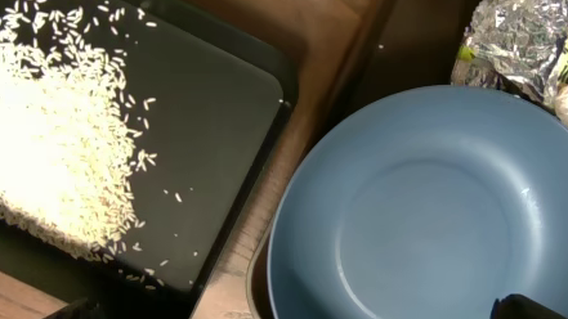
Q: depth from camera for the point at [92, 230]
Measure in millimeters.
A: Approximately 281 millimeters.
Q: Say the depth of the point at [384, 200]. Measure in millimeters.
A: Approximately 273 millimeters.
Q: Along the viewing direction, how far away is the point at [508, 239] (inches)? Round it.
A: Approximately 11 inches.
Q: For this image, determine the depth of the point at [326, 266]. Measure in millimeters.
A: Approximately 272 millimeters.
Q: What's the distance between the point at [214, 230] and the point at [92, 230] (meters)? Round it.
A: Approximately 0.08 meters.
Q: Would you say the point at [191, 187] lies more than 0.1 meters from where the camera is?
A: Yes.
